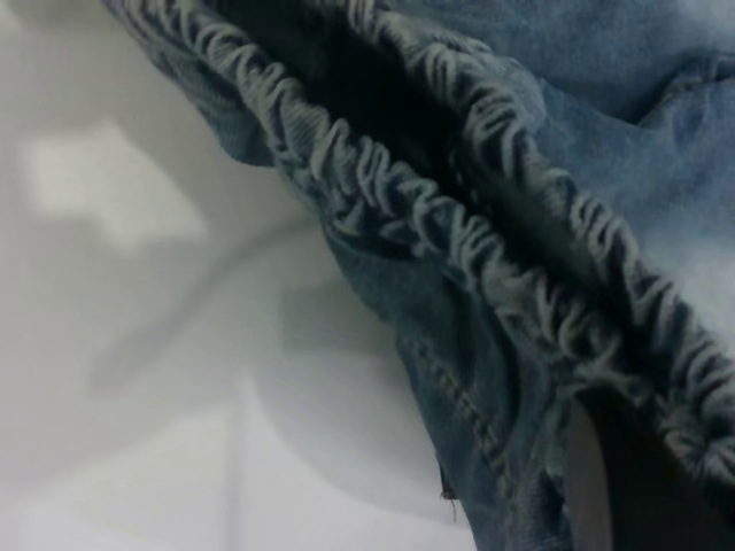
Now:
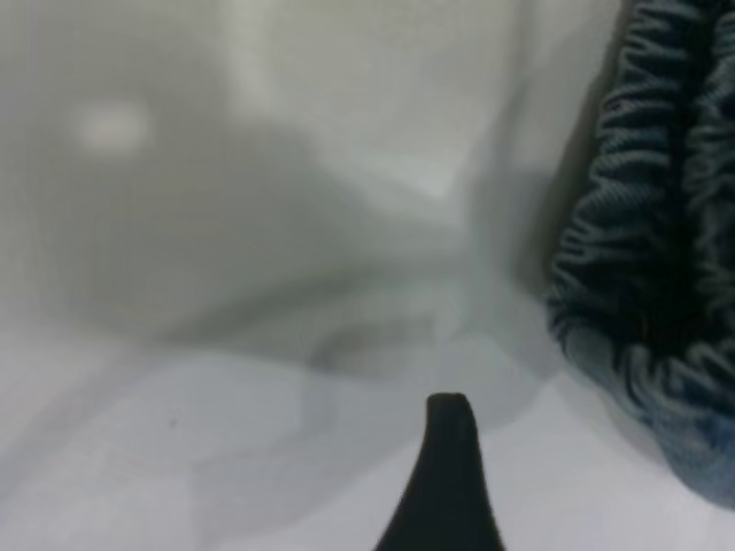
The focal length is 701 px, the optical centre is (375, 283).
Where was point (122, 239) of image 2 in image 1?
out of view
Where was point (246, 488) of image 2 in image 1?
out of view
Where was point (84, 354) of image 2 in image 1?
out of view
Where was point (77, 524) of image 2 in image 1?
out of view
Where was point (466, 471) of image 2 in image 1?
on the gripper
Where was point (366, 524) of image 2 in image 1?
out of view
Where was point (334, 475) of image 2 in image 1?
out of view
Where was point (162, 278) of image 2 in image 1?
out of view
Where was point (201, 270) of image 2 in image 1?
out of view
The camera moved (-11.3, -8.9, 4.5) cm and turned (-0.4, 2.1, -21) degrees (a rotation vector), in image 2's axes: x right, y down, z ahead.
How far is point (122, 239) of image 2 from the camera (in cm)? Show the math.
Match in image 1: out of view, so can't triangulate
Depth ≈ 10.8 cm
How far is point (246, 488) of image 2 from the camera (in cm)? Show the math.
Match in image 1: out of view, so can't triangulate
Depth ≈ 12.8 cm
